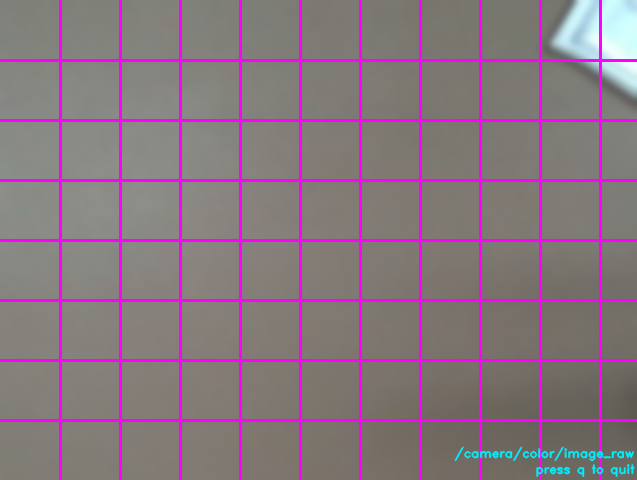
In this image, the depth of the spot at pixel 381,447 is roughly 59.8 cm.
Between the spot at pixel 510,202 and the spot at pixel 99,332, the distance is 31.4 cm.
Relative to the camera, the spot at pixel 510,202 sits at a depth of 59.6 cm.
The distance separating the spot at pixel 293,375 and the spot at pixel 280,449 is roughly 5.7 cm.
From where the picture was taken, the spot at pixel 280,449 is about 59.9 cm away.
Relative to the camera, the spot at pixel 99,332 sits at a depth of 59.9 cm.
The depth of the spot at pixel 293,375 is 59.8 cm.
